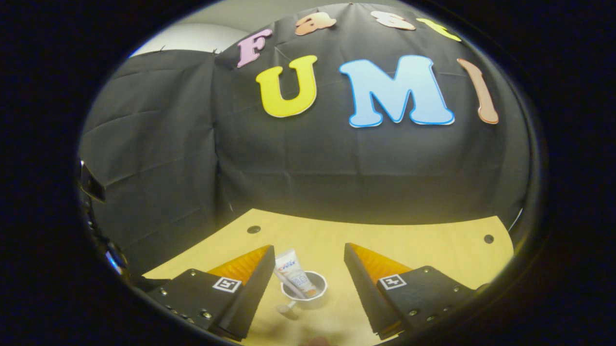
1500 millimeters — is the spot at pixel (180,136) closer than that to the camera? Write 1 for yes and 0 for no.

1

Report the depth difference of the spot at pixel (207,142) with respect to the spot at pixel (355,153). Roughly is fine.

The gap is 266 millimeters.

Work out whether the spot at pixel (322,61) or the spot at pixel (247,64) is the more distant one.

The more distant is the spot at pixel (247,64).

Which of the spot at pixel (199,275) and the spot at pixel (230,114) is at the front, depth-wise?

That would be the spot at pixel (199,275).

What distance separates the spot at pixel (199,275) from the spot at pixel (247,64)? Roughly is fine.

roughly 1019 millimeters

